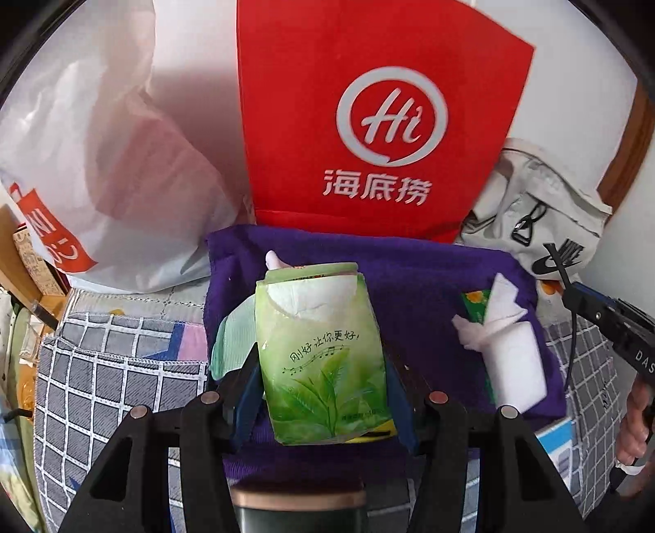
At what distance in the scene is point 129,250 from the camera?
0.150 meters

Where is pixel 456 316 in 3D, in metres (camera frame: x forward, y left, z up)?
(0.236, -0.138, -0.033)

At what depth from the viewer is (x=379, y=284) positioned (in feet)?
0.823

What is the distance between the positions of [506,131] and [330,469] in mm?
304

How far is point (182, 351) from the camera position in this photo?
0.640 ft

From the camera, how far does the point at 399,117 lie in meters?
0.149

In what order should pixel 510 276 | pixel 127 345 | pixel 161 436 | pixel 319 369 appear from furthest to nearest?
pixel 510 276, pixel 127 345, pixel 319 369, pixel 161 436

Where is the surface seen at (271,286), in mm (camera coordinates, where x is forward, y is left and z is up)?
(112, 23, -1)

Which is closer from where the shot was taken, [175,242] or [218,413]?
[218,413]

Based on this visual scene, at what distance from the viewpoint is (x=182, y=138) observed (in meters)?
0.157

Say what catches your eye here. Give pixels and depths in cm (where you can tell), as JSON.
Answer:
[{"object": "green tissue pack", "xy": [321, 353], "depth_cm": 10.3}, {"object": "white plastic bag", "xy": [94, 164]}, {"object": "red paper bag", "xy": [380, 123], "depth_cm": 15.4}, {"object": "checked bedcover", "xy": [114, 381]}, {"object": "blue box", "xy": [556, 438]}, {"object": "purple towel", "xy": [413, 270], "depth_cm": 26.2}]

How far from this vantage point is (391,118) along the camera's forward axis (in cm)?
15.0

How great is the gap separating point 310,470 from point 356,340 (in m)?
0.109

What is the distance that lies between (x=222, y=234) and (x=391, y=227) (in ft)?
0.532

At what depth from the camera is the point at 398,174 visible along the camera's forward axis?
193 mm

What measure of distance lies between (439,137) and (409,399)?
7.37 inches

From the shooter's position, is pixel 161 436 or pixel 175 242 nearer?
pixel 161 436

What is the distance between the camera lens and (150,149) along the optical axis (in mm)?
124
